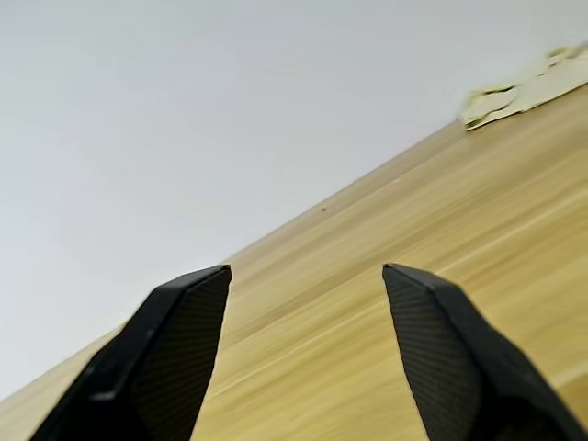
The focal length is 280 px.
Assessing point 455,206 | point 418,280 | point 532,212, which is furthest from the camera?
point 455,206

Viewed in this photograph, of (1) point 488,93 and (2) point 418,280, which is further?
(1) point 488,93

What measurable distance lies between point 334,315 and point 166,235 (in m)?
0.44

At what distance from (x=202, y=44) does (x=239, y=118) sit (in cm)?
12.5

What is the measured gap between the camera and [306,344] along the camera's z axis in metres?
0.26

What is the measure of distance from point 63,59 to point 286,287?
0.53 m

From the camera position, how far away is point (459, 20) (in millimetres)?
490

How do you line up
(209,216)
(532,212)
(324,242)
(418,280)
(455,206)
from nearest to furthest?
(418,280) < (532,212) < (455,206) < (324,242) < (209,216)

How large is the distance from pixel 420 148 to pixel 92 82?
60.0 cm

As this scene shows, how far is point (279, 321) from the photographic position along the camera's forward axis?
0.32 m

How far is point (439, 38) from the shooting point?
499mm

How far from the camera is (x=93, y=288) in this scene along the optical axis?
0.59 m

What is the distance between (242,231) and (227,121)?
0.714 feet

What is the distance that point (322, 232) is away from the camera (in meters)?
0.47

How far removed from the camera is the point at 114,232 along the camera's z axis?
0.56 metres

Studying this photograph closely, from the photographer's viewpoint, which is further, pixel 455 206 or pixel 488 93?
pixel 488 93

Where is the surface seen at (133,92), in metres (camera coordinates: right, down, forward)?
(-0.285, -0.254, 0.480)

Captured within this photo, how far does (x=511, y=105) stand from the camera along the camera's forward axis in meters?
0.47

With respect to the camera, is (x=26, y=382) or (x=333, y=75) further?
(x=26, y=382)

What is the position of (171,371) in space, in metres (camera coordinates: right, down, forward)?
(-0.028, 0.029, 0.062)

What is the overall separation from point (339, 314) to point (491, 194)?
21.2cm

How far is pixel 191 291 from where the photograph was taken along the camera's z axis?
0.07m

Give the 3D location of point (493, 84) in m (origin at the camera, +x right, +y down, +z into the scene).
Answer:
(0.365, -0.291, 0.521)
